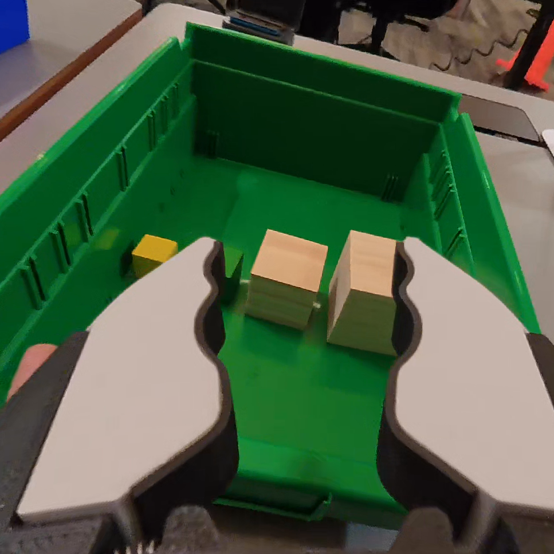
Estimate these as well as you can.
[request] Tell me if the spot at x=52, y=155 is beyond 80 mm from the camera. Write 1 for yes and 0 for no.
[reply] 1
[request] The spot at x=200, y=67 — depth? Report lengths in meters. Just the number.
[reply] 0.356
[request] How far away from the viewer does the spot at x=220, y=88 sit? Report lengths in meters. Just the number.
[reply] 0.365
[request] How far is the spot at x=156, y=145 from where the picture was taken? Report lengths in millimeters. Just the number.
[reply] 313
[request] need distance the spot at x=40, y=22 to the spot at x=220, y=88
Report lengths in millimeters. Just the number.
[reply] 329
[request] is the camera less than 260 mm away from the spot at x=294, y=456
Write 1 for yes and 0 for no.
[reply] 1
